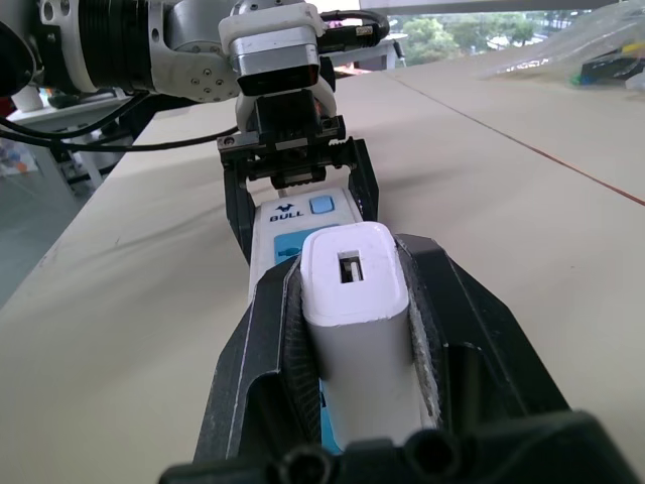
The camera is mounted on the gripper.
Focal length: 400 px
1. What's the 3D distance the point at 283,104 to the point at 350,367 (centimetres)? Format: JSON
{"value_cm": 17.8}
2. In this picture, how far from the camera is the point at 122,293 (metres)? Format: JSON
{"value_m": 0.240}
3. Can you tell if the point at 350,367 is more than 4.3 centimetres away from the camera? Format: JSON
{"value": true}
